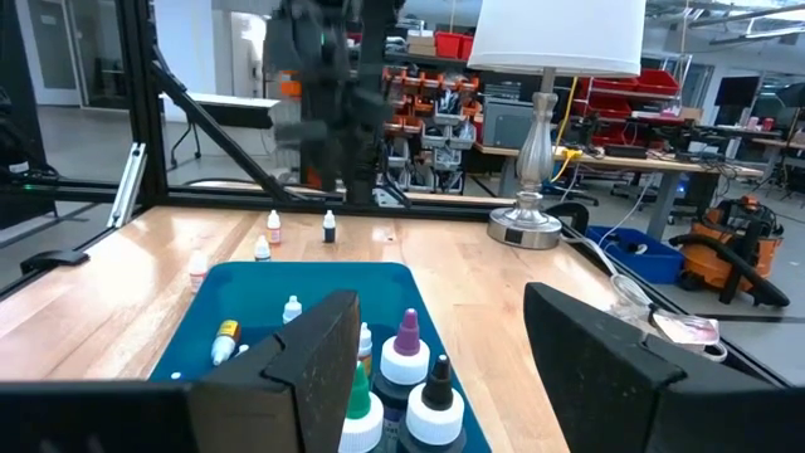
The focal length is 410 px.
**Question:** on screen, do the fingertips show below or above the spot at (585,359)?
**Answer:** Above.

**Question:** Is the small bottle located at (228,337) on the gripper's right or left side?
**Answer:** left

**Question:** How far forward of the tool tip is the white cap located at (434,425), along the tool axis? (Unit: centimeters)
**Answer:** 4.8

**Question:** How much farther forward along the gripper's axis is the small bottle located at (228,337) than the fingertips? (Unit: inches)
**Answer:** 7.9

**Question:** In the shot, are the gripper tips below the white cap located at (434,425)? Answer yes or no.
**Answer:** No.

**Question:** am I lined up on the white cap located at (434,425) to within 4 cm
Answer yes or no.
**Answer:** No.

